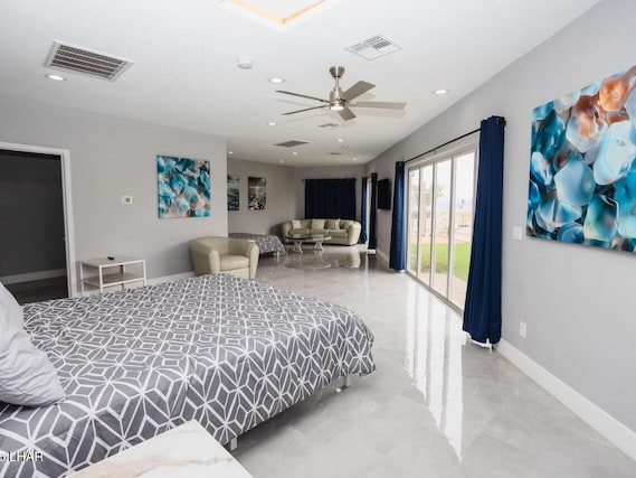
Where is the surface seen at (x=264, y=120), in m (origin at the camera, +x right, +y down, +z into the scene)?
(-0.78, -1.74, 5.07)

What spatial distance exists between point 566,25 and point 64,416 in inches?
141

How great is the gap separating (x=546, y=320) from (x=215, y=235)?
5184 mm

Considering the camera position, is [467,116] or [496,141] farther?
[467,116]

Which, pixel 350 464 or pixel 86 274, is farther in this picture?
pixel 86 274

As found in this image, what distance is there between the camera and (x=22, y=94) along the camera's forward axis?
3961 mm

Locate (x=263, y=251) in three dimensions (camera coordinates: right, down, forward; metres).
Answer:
(-1.27, 0.28, 8.05)

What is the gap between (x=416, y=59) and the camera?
2918 mm

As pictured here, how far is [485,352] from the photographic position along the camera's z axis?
3.19 m

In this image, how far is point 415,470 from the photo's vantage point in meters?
1.78

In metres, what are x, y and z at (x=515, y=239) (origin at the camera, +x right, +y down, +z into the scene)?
(1.70, 0.00, 2.96)

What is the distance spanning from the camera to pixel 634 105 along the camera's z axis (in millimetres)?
1843

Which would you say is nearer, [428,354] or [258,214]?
[428,354]

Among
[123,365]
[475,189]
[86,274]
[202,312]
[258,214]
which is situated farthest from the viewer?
[258,214]

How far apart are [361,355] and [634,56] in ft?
7.94

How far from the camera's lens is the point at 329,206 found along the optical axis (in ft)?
37.6

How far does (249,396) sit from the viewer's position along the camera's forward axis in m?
1.88

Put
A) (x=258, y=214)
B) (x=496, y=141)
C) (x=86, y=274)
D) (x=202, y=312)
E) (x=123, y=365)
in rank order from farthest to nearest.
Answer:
(x=258, y=214) > (x=86, y=274) > (x=496, y=141) > (x=202, y=312) > (x=123, y=365)

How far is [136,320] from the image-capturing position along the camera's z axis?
2.28 metres

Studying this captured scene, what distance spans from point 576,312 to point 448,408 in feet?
3.52

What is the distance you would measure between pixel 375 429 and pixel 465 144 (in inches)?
127

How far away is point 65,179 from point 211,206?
7.10 feet

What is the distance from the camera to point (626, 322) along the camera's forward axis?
194cm
